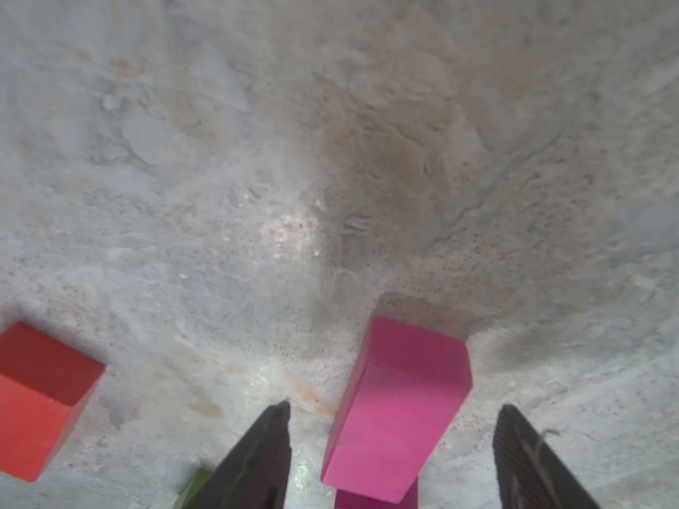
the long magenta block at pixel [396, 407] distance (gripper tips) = 0.2 centimetres.
